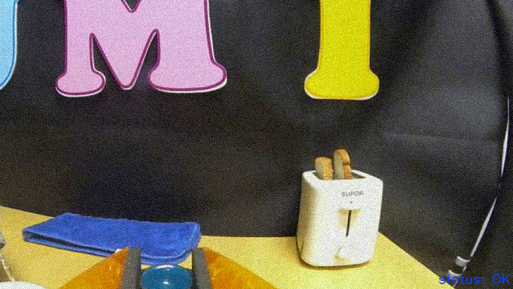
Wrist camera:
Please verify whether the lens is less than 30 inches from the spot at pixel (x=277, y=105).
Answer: yes
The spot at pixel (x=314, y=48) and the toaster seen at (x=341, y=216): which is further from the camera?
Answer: the spot at pixel (x=314, y=48)
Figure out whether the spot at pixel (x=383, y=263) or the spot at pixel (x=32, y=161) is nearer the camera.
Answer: the spot at pixel (x=383, y=263)
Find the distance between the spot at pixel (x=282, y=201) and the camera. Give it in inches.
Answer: 25.3 inches
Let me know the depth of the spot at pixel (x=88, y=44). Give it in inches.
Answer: 21.8 inches
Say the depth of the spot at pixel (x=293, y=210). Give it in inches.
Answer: 25.4 inches
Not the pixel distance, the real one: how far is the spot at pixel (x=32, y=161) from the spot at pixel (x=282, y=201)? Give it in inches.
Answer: 23.5 inches
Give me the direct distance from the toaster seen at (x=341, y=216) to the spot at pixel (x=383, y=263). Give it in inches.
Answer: 5.6 inches
